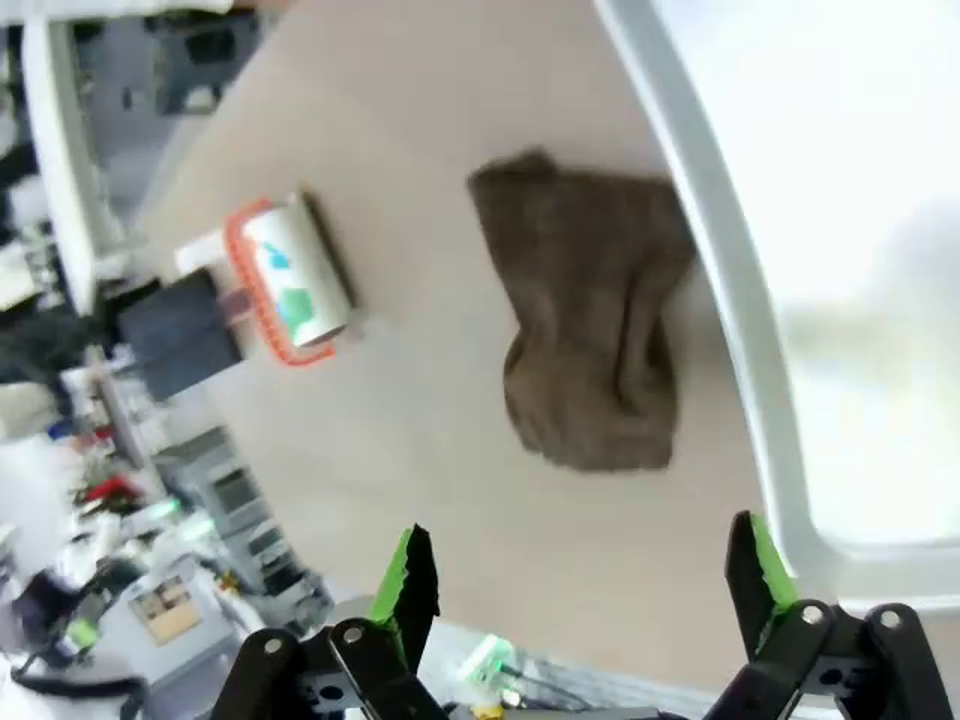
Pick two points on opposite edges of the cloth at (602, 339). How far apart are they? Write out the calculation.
Physical size ≈ 15.8 cm
Opposite edges: (573, 168), (625, 470)
Size in the image = sqrt((625 - 573)^2 + (470 - 168)^2) = 306 px
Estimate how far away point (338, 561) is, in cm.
69.9
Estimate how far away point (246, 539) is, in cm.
191.1
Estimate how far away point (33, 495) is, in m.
4.047
